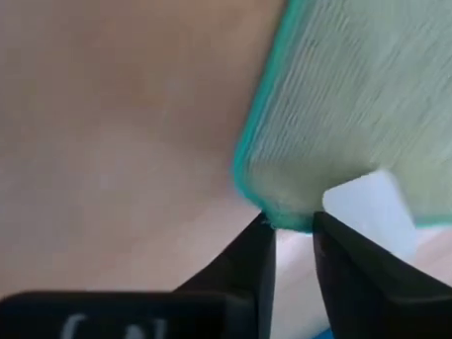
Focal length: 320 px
Query: Are the gripper fingertips closer than 8 centimetres to the small white tag located at 369,210? Return JSON.
Result: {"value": true}
